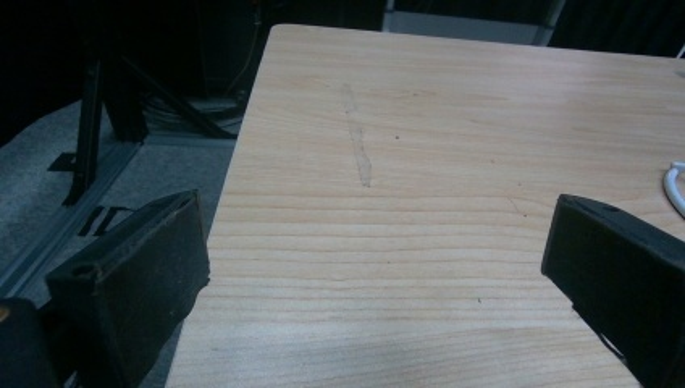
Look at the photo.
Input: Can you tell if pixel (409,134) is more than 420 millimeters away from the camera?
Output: nope
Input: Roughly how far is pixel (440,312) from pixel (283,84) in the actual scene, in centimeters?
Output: 23.6
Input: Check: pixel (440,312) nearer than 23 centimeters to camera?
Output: yep
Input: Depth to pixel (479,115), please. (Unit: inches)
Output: 11.7
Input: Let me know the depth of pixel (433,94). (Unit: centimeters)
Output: 32.4
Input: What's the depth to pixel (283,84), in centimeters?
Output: 30.7
